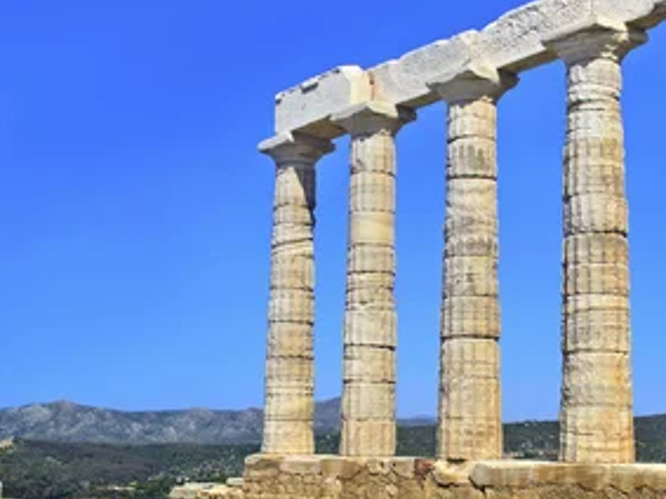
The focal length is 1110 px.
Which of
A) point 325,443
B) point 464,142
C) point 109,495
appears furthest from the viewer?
point 325,443

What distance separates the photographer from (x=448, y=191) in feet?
73.8

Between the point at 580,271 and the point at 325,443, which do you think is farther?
the point at 325,443

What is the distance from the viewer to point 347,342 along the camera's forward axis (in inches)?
951

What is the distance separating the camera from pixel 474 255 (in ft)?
71.8

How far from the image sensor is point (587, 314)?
19.4m

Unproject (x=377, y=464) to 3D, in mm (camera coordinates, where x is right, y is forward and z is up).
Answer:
(896, 21931, -4318)

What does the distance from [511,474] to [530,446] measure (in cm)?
4008

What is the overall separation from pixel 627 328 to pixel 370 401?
641 centimetres

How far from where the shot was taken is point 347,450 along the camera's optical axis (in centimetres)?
2342

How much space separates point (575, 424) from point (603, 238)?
11.0 ft

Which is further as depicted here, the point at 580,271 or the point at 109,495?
the point at 109,495

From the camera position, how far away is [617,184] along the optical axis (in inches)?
787

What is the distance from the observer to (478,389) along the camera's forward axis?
70.1ft

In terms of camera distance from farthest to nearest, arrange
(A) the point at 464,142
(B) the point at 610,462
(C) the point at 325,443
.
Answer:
(C) the point at 325,443 → (A) the point at 464,142 → (B) the point at 610,462

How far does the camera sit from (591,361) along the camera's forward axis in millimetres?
19113

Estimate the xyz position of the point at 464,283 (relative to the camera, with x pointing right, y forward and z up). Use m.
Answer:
(2.61, 21.83, -0.68)

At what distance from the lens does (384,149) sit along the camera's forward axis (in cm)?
2467

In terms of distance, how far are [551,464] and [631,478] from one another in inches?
67.2

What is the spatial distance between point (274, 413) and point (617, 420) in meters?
9.40

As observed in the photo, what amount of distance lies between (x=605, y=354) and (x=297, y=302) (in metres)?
8.94

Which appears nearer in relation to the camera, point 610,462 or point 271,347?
point 610,462

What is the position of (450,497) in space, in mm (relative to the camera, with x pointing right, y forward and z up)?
(2188, 20261, -4615)
